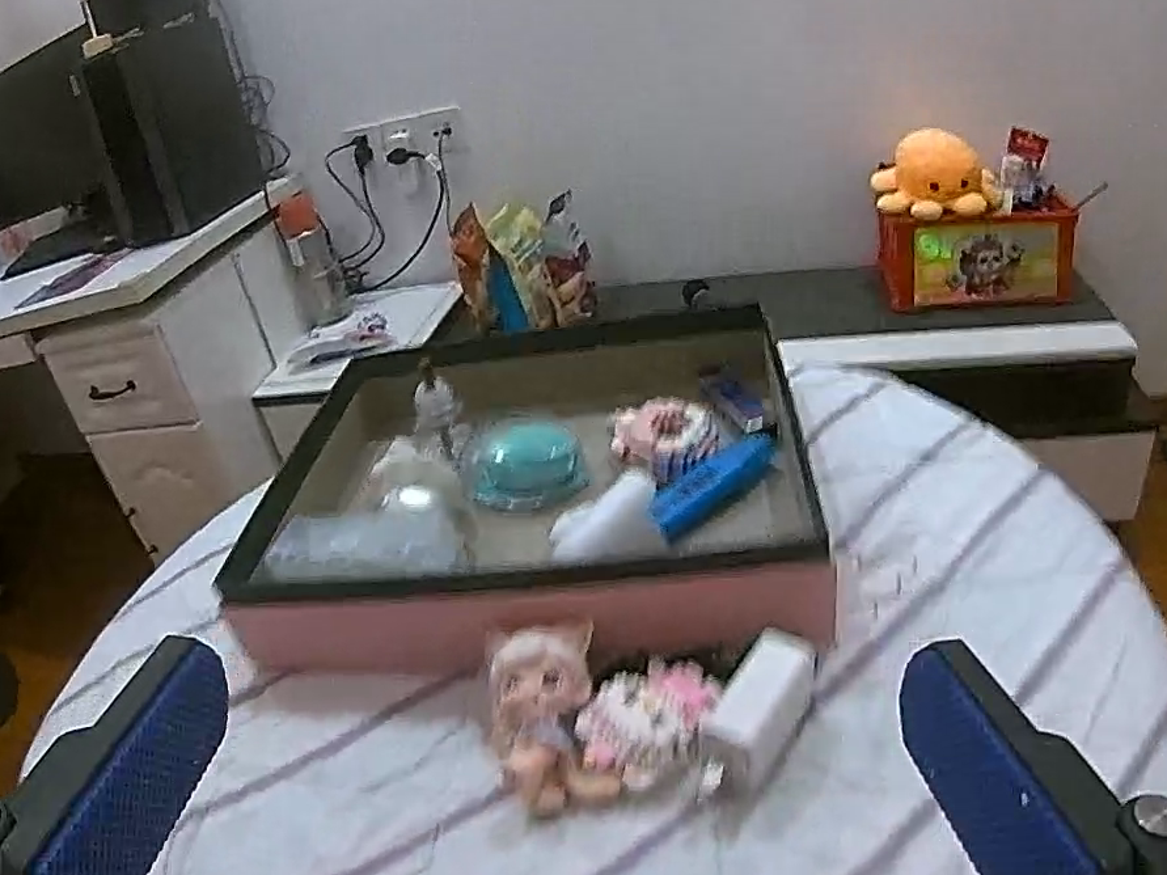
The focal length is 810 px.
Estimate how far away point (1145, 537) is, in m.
1.17
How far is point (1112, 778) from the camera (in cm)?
22.6
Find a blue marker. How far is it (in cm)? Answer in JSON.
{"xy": [713, 487], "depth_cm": 40.7}
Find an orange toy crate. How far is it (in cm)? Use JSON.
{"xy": [975, 262], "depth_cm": 114.9}
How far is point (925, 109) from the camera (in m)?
1.24
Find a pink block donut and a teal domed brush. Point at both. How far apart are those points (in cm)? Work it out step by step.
Pink block donut: pixel (663, 432), depth ≈ 44.7 cm
Teal domed brush: pixel (529, 468), depth ≈ 44.1 cm
Gap in the image plane ≈ 7.6 cm
Depth gap = 44.7 − 44.1 = 0.6 cm
Distance = √(gap in the image plane² + depth gap²) = √(7.6² + 0.6²) = 7.6 cm
